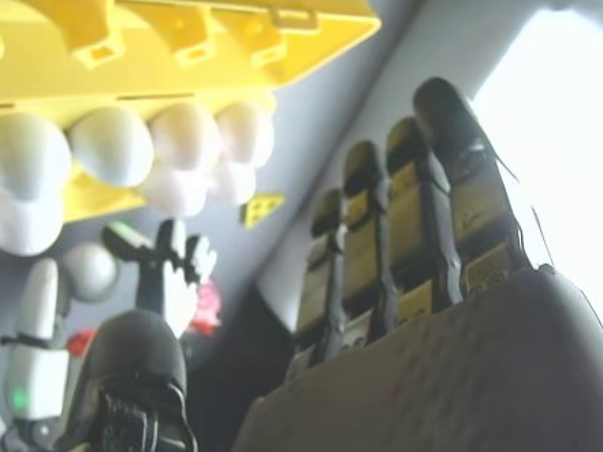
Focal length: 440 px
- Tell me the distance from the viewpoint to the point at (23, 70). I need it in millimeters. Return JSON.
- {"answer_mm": 190}
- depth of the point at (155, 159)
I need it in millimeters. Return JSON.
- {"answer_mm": 258}
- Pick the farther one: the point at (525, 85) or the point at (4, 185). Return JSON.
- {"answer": "point at (525, 85)"}
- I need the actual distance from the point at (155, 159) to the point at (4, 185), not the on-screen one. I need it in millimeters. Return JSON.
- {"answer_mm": 79}
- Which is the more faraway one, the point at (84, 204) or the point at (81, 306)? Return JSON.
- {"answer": "point at (81, 306)"}
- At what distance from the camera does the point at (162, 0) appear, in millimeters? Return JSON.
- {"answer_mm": 150}
